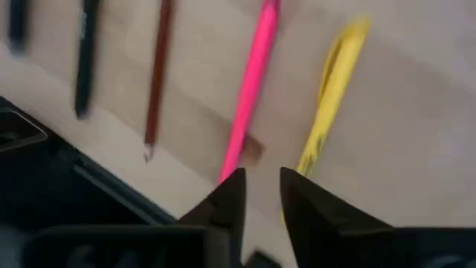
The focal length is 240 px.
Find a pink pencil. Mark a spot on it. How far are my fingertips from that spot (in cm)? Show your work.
Where the fingertips would meet: pixel (263, 176), depth ~ 10.9 cm
Pink pencil: pixel (266, 27), depth ~ 13.8 cm
Ahead = object depth - fingertip depth = 13.8 - 10.9 = 2.9 cm
Right of the fingertips ~ 0.5 cm
Down from the fingertips ~ -8.0 cm
Total distance = sqrt(ahead**2 + right**2 + down**2) = sqrt(2.9**2 + 0.5**2 + (-8.0)**2) = 8.5 cm
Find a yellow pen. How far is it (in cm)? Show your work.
Position in the image: (343, 56)
Edge pixels: (319, 91), (340, 99)
Size in the image = sqrt((340 - 319)**2 + (99 - 91)**2) = 22 px
Actual size ~ 1.3 cm
Depth = focal length * actual size / size in the image = 240 * 1.3 / 22 = 14.2 cm
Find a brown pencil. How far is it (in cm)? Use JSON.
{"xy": [161, 45], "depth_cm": 15.4}
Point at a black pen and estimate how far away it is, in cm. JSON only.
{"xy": [88, 37], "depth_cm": 15.9}
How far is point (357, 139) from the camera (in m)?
0.148
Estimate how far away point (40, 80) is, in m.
0.174
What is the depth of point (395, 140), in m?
0.144
